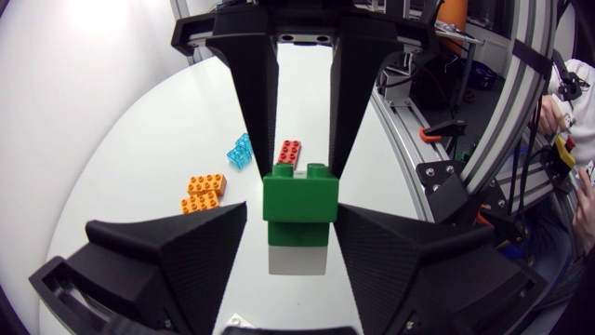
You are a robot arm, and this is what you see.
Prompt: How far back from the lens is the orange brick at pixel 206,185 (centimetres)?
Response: 31.9 centimetres.

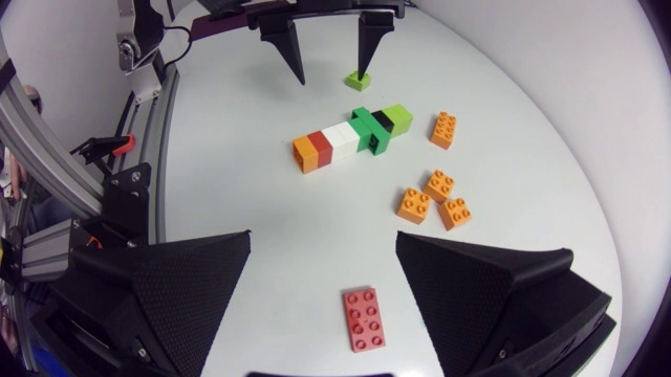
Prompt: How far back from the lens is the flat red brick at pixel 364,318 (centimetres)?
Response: 19.6 centimetres.

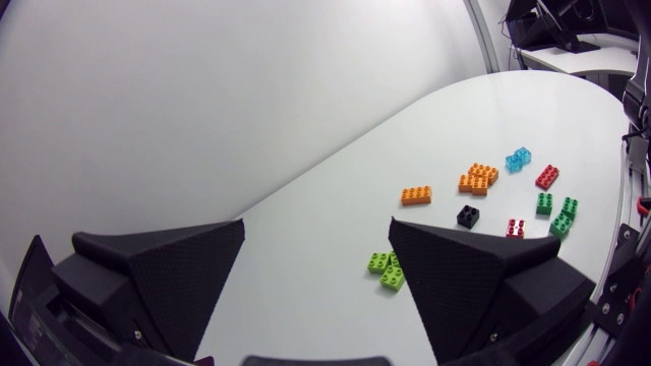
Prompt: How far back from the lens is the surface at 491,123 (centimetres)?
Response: 51.0 centimetres.

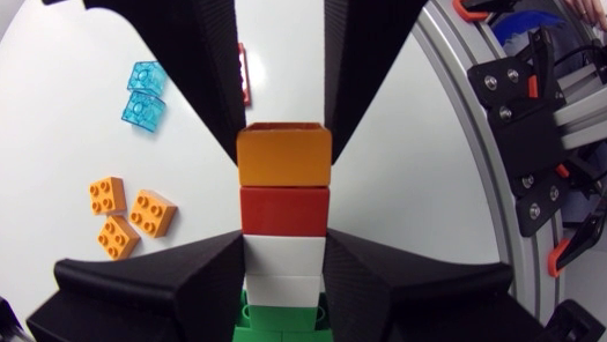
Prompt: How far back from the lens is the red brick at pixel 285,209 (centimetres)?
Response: 9.7 centimetres.

